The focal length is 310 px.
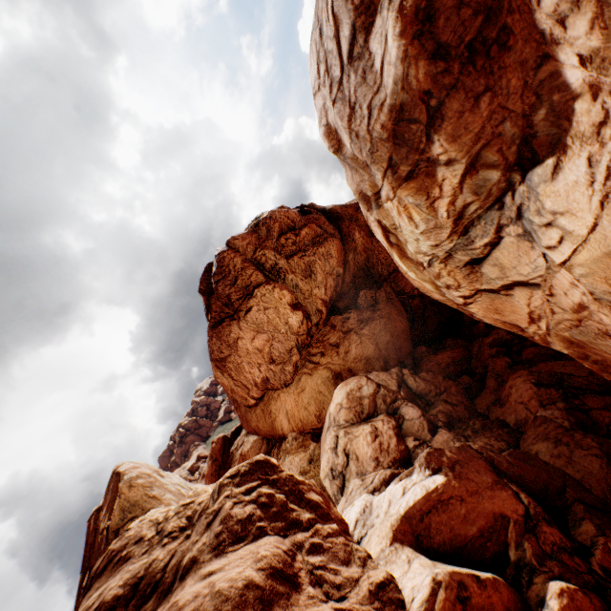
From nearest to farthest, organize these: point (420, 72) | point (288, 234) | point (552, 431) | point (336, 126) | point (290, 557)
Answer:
point (420, 72), point (290, 557), point (336, 126), point (552, 431), point (288, 234)

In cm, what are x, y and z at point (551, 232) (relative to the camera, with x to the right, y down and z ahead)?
(611, -182, 759)

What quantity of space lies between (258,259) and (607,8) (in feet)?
91.4

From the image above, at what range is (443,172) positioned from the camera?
10.5 metres

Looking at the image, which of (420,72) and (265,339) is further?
(265,339)

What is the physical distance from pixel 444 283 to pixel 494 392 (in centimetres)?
2052

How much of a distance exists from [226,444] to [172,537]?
29530mm

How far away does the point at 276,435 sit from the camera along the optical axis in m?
34.1

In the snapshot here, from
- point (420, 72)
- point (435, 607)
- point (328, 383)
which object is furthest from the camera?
point (328, 383)

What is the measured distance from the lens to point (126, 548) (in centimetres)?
1481

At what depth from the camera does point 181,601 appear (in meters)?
10.3

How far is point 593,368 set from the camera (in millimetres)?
10016

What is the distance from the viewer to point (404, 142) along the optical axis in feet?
35.9

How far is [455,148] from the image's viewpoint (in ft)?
30.4

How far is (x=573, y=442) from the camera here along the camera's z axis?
18578mm

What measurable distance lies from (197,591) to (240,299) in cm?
2351

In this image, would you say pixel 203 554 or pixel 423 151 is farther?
pixel 203 554

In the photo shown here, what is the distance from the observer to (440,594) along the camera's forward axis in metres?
9.36

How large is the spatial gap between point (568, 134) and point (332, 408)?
78.5ft

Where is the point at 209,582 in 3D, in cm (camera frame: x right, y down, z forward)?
(-335, 970, 1068)

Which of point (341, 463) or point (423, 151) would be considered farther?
point (341, 463)

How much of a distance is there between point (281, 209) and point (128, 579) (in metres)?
28.9

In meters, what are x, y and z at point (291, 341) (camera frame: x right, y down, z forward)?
(-1.42, 3.67, 31.30)
